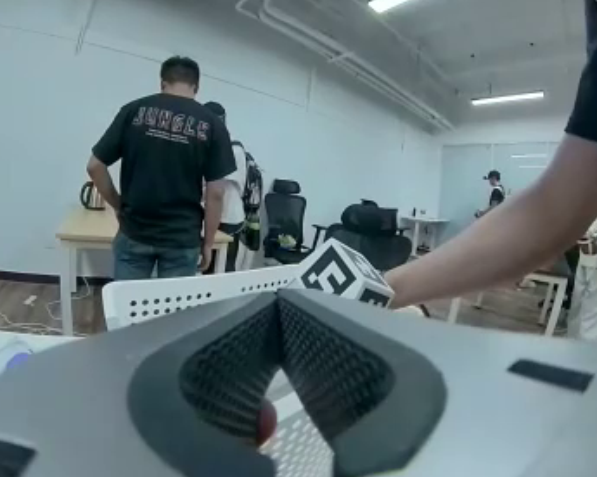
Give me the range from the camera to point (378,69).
~300.4 cm
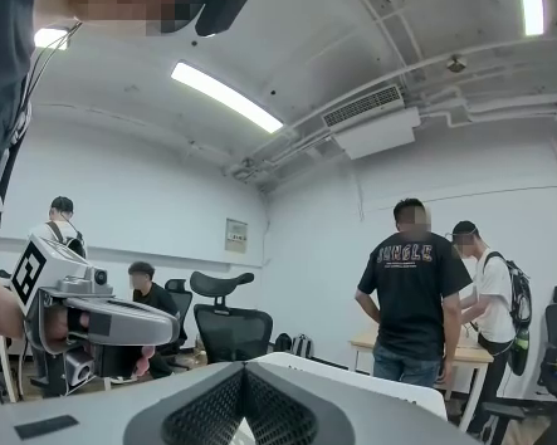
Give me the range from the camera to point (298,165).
~353.4 cm
